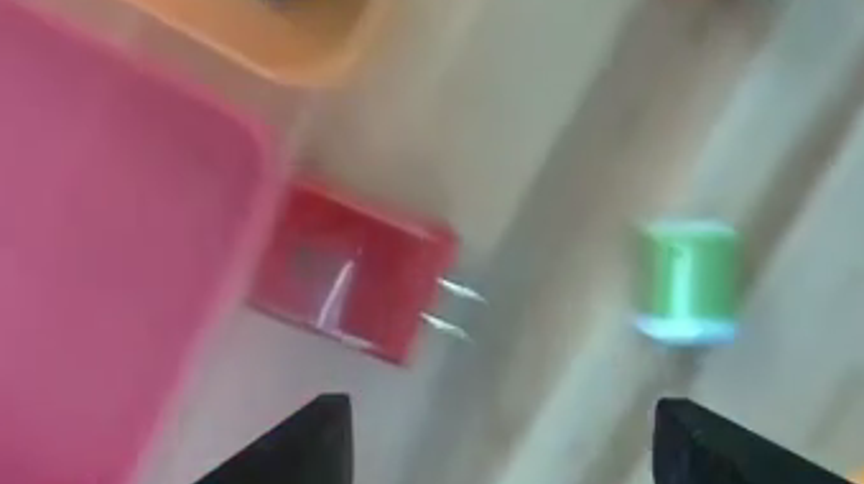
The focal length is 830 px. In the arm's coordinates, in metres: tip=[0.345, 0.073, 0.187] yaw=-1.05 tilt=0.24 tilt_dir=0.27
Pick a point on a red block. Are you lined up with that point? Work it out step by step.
Red block: at (350, 276)
Where the gripper would land: (433, 309)
Offset right in the picture ≈ -0.026 m
Offset up in the picture ≈ 0.011 m
Picture right, in the arm's axes = (cos(yaw), sin(yaw)) = (cos(-1.05), sin(-1.05)) = (0.498, -0.867)
Picture up, in the arm's axes = (-sin(yaw), cos(yaw)) = (0.867, 0.498)
Move = offset right × picture right + offset up × picture up = -0.026 × (0.498, -0.867) + 0.011 × (0.867, 0.498) = (-0.003, 0.028) m
New position = tip + move = (0.345, 0.073) + (-0.003, 0.028) = (0.342, 0.101) m
Distance to move = √((-0.003)² + 0.028²) = 0.028 m
Lined up (within 0.02 m)? 0.028 ≥ 0.02, so no
